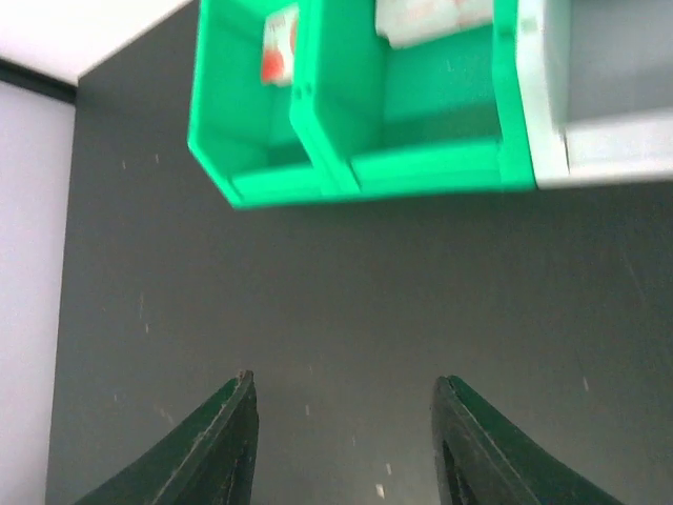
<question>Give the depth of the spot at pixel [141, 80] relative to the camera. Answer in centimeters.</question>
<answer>Approximately 54.3 centimeters.</answer>
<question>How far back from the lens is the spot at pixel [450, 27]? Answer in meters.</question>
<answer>0.265 meters from the camera.</answer>
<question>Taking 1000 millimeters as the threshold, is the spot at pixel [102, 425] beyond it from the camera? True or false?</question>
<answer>False.</answer>
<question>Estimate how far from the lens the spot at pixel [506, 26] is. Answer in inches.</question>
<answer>Maybe 7.0 inches.</answer>
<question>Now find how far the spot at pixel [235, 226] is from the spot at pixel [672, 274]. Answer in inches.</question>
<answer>It's about 13.1 inches.</answer>
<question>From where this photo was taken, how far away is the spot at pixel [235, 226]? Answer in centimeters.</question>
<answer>40.1 centimeters.</answer>
